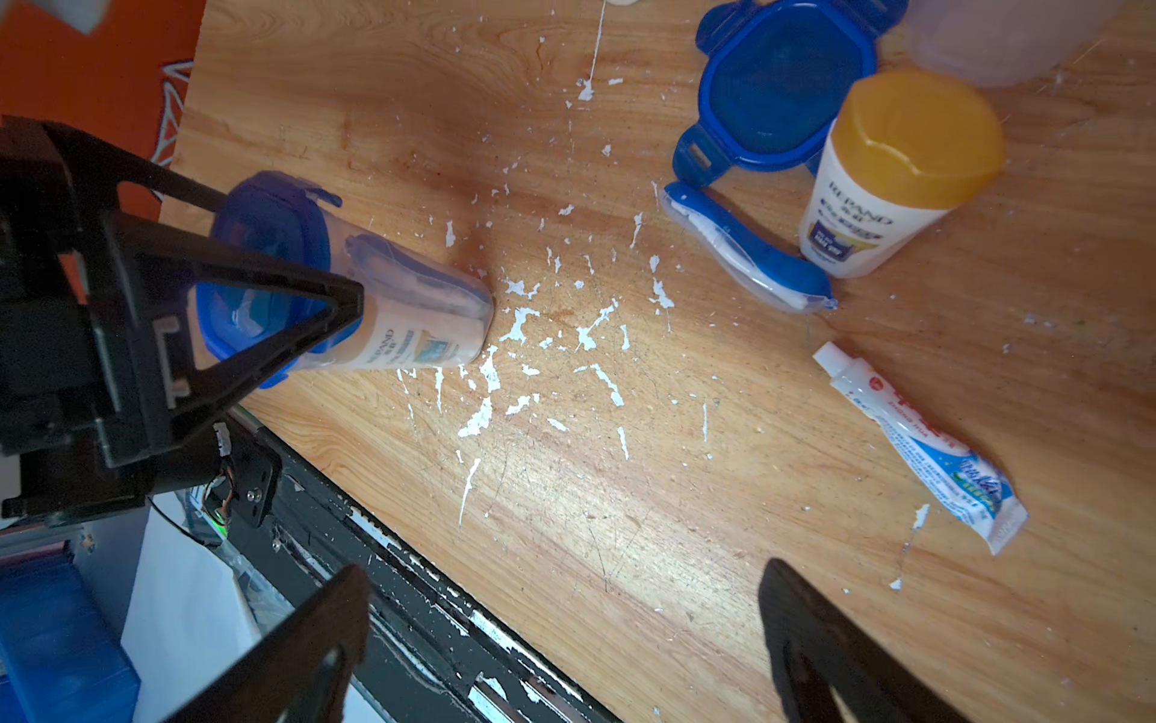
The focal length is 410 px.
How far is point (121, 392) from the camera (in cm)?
12.9
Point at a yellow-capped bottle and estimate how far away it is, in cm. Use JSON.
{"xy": [888, 170], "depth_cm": 11.3}
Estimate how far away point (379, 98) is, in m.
0.363
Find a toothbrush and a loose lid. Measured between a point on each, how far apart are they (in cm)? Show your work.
Toothbrush: pixel (745, 252), depth ≈ 21.7 cm
Loose lid: pixel (776, 89), depth ≈ 22.4 cm
Offset across the image ≈ 8.8 cm
Depth offset = 22.4 − 21.7 = 0.7 cm
Distance = √(offset across the image² + depth offset²) = √(8.8² + 0.7²) = 8.8 cm
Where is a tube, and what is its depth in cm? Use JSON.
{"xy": [920, 452], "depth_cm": 18.2}
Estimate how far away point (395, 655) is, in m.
0.322
